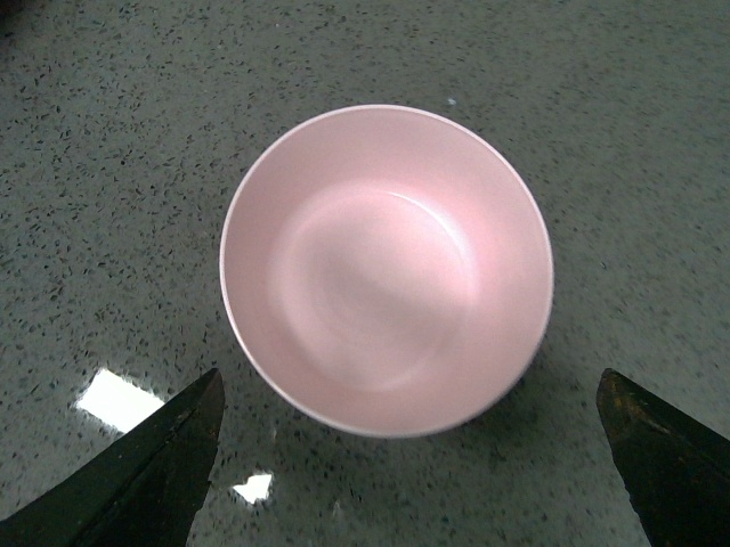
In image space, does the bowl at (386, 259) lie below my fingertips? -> No.
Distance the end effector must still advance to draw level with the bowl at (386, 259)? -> 108 millimetres ahead.
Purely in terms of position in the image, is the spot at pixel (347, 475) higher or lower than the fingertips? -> The spot at pixel (347, 475) is lower in the image.
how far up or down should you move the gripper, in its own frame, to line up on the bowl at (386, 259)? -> Move the gripper 26 millimetres down.
